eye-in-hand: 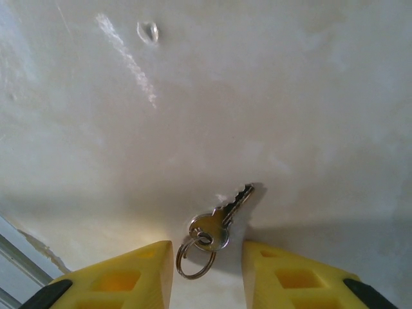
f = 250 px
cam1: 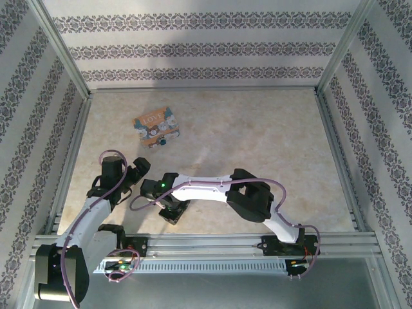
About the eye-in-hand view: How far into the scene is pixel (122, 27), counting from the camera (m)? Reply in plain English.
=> Pixel (122, 27) sits 0.062 m from the camera.
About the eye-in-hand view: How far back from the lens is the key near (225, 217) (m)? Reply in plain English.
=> Looking through the camera, the key near (225, 217) is about 0.084 m away.
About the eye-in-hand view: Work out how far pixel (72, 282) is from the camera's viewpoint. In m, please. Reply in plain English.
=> Looking through the camera, pixel (72, 282) is about 0.063 m away.
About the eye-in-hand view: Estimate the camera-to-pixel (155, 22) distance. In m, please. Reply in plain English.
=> The distance between the lens and pixel (155, 22) is 0.061 m.
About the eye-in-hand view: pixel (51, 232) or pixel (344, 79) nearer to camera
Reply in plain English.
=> Between pixel (51, 232) and pixel (344, 79), the one closer to the camera is pixel (344, 79).
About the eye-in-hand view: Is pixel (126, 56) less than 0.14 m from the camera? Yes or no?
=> Yes
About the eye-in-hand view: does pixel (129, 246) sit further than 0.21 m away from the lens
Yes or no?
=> No
